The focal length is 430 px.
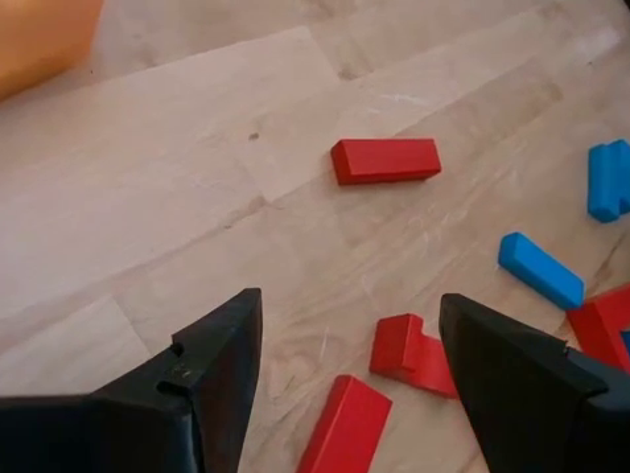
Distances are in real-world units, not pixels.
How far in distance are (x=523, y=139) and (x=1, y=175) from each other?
0.376 meters

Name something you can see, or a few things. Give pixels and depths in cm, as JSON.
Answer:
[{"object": "red blocks", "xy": [385, 160], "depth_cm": 27.0}]

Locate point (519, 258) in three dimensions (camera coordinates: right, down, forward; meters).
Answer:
(0.146, 0.016, 0.304)

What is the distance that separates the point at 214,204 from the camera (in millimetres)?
225

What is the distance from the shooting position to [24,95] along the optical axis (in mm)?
197

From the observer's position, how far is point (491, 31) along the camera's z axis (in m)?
0.403

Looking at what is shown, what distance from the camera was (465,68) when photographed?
36.5 cm

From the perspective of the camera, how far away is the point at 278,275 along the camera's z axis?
230 millimetres

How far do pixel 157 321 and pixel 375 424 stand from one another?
119 mm

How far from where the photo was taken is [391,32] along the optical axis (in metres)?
0.333

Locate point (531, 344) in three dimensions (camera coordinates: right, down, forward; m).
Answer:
(0.039, 0.019, 0.076)

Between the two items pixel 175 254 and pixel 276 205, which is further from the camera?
pixel 276 205

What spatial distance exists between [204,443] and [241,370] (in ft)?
0.065

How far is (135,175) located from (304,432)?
0.502ft

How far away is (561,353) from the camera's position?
73 millimetres

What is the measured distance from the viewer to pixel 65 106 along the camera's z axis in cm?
20.5

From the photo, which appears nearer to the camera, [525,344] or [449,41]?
[525,344]

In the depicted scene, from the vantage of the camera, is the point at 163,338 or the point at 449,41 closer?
the point at 163,338
